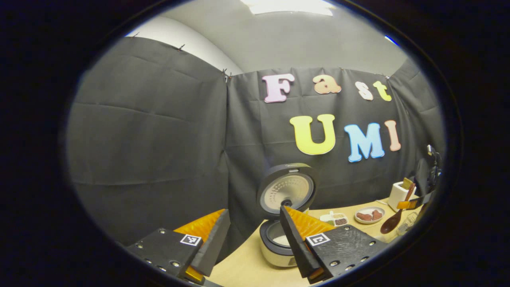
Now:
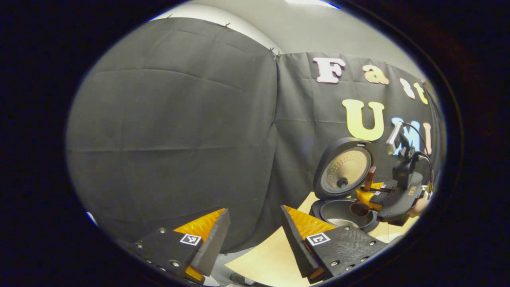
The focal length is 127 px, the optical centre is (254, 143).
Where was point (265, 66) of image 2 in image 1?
[215, 91]
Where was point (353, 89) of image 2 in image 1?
[301, 105]
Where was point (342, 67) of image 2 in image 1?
[290, 82]
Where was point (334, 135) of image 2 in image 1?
[282, 155]
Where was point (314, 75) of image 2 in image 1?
[262, 96]
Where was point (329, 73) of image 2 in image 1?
[277, 92]
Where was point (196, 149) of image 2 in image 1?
[151, 183]
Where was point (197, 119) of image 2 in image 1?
[148, 155]
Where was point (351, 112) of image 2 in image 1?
[299, 129]
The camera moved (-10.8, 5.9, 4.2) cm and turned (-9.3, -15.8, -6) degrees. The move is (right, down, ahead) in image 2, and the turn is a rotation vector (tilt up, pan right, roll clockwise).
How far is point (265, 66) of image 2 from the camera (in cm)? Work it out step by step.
Match in image 1: (215, 91)
Lens distortion: too large to triangulate
Depth ≈ 90.3 cm
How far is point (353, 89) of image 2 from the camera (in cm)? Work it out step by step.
Match in image 1: (301, 105)
Lens distortion: too large to triangulate
Depth ≈ 67.3 cm
